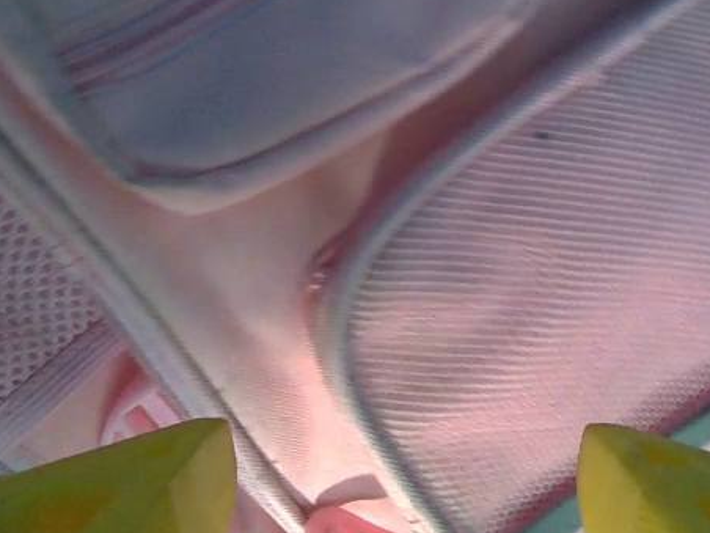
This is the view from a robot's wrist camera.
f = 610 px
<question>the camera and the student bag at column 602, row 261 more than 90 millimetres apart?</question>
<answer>Yes</answer>
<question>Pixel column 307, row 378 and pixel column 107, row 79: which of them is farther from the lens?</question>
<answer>Pixel column 307, row 378</answer>
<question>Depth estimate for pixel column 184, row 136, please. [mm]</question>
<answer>118 millimetres</answer>
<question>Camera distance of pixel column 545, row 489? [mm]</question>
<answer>149 millimetres</answer>
